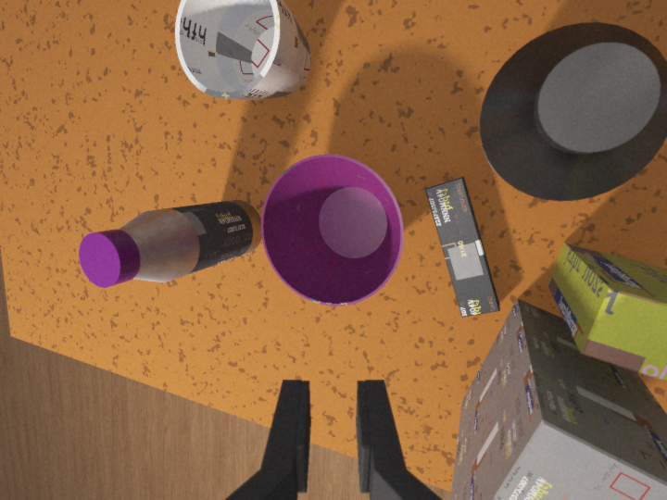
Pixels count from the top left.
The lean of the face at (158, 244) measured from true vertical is 21 deg.
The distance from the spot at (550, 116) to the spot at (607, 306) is 80 mm.
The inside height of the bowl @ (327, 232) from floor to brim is 47 mm.
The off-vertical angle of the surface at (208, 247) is 0 deg.
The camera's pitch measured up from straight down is 24 deg.
